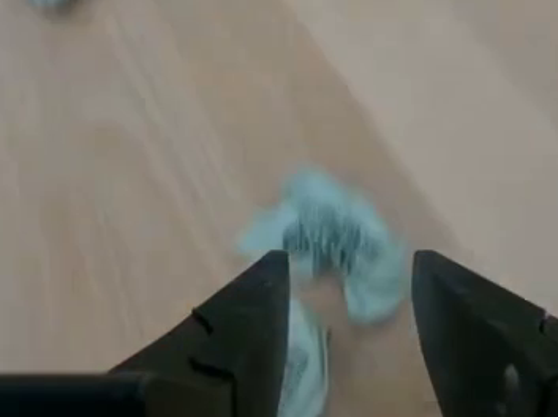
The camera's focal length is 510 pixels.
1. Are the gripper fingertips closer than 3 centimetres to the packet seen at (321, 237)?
no
